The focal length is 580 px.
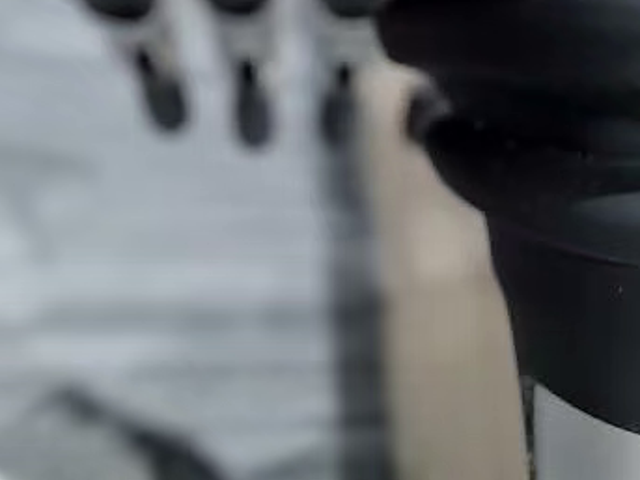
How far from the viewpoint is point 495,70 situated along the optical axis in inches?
2.86

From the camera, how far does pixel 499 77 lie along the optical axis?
73mm

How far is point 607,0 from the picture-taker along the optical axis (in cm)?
6.0

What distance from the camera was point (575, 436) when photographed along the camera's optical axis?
0.10 meters

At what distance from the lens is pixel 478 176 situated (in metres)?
0.08

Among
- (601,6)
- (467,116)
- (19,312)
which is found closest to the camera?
(601,6)

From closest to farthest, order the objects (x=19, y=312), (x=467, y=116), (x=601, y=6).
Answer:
(x=601, y=6) → (x=467, y=116) → (x=19, y=312)

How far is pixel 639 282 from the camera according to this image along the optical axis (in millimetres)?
82

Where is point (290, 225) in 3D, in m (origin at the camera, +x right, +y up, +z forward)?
(-0.036, 0.018, 0.710)

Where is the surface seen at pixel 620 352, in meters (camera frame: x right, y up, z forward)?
(0.046, -0.017, 0.089)

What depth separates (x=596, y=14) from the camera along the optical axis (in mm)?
61

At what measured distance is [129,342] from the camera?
2.053 ft

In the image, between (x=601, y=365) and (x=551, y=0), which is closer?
(x=551, y=0)

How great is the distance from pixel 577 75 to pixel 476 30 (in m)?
0.01

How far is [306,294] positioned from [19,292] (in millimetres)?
308

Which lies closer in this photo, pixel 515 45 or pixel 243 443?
pixel 515 45

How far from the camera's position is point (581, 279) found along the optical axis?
0.284ft

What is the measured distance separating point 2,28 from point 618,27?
0.75m

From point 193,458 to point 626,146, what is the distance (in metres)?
0.63

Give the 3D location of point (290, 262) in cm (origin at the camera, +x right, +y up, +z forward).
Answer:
(-3.6, -2.7, 70.0)

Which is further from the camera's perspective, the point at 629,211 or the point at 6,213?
the point at 6,213

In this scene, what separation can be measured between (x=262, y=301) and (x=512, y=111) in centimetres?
61.7
